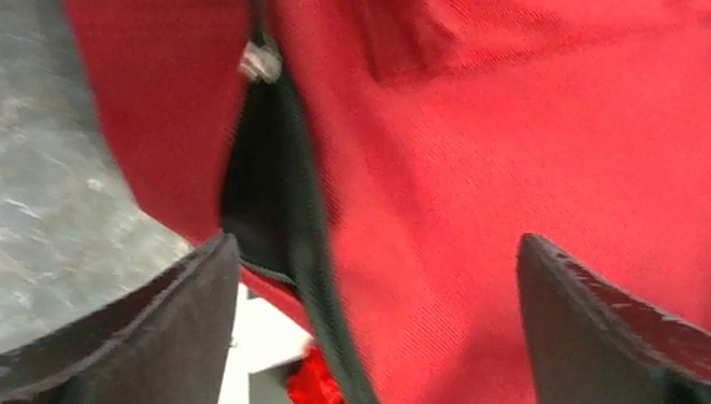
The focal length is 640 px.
Seen from the camera, the bag at pixel (520, 109) lies at a depth of 9.4 inches.
Between the spot at pixel (468, 159) and the spot at pixel (689, 376), the one that lies farther from the camera is the spot at pixel (468, 159).
Measured from the camera, the spot at pixel (153, 186) is 7.7 inches away.
The distance from the bag at pixel (520, 109) to the spot at pixel (153, 186) is 5.3 inches.
The spot at pixel (86, 350) sits 3.3 inches from the camera.
The spot at pixel (405, 221) lies at a distance from the spot at pixel (689, 376) of about 5.5 inches.
